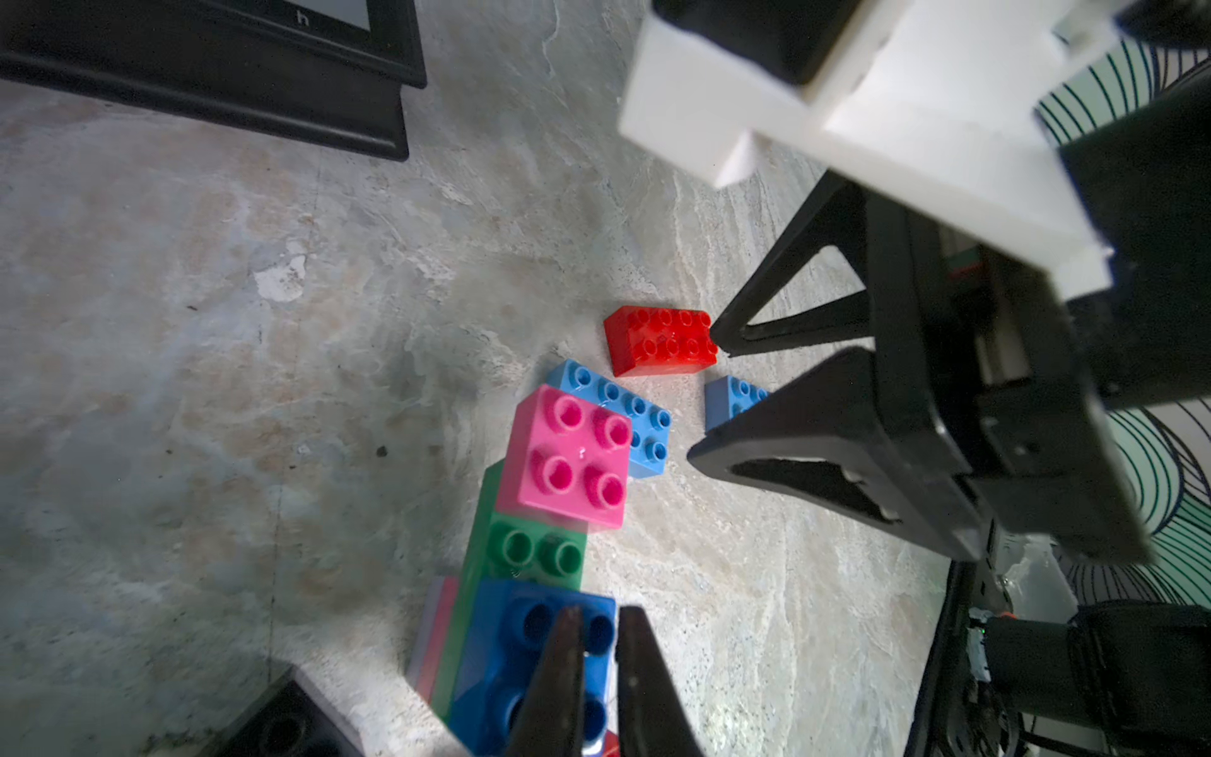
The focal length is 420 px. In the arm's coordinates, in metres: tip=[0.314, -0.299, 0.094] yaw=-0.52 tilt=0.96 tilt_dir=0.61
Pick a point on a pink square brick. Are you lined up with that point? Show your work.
Pink square brick: at (569, 440)
Going straight down, the gripper lands at: (589, 624)
Gap right in the picture: about -0.006 m
Gap up in the picture: about 0.040 m
Picture right, in the arm's axes = (cos(yaw), sin(yaw)) = (cos(-0.52), sin(-0.52)) = (0.868, -0.497)
Picture up, in the arm's axes = (-sin(yaw), cos(yaw)) = (0.497, 0.868)
Move = gap right * picture right + gap up * picture up = -0.006 * (0.868, -0.497) + 0.040 * (0.497, 0.868) = (0.015, 0.038) m
Goal = tip + move = (0.314, -0.299) + (0.015, 0.038) = (0.329, -0.261) m
Distance to move = sqrt(0.015^2 + 0.038^2) = 0.041 m
Lined up (within 0.02 m)? 0.041 >= 0.02, so no
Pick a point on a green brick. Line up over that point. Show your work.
Green brick: at (514, 547)
Going straight down, the gripper lands at: (589, 624)
Gap right in the picture: about -0.013 m
Gap up in the picture: about 0.015 m
Picture right, in the arm's axes = (cos(yaw), sin(yaw)) = (cos(-0.52), sin(-0.52)) = (0.868, -0.497)
Picture up, in the arm's axes = (-sin(yaw), cos(yaw)) = (0.497, 0.868)
Move = gap right * picture right + gap up * picture up = -0.013 * (0.868, -0.497) + 0.015 * (0.497, 0.868) = (-0.004, 0.019) m
Goal = tip + move = (0.314, -0.299) + (-0.004, 0.019) = (0.310, -0.280) m
Distance to move = sqrt((-0.004)^2 + 0.019^2) = 0.019 m
Lined up before the move (within 0.02 m)? 0.019 < 0.02, so yes
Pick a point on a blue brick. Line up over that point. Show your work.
Blue brick: at (649, 429)
Going straight down, the gripper lands at: (589, 624)
Gap right in the picture: about 0.071 m
Gap up in the picture: about 0.069 m
Picture right, in the arm's axes = (cos(yaw), sin(yaw)) = (cos(-0.52), sin(-0.52)) = (0.868, -0.497)
Picture up, in the arm's axes = (-sin(yaw), cos(yaw)) = (0.497, 0.868)
Move = gap right * picture right + gap up * picture up = 0.071 * (0.868, -0.497) + 0.069 * (0.497, 0.868) = (0.096, 0.025) m
Goal = tip + move = (0.314, -0.299) + (0.096, 0.025) = (0.410, -0.274) m
Distance to move = sqrt(0.096^2 + 0.025^2) = 0.099 m
Lined up before the move (within 0.02 m)? 0.099 >= 0.02, so no
